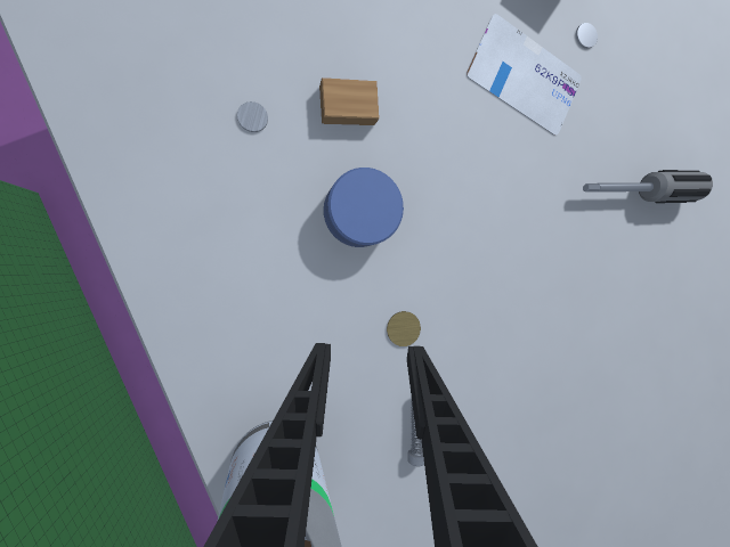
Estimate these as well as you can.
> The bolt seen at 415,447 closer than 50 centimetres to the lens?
yes
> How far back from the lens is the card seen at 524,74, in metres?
~0.274 metres
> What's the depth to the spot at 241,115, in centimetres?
~22.5 centimetres
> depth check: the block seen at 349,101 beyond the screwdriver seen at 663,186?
no
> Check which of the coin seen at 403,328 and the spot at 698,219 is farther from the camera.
the spot at 698,219
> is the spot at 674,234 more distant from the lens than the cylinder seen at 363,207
yes
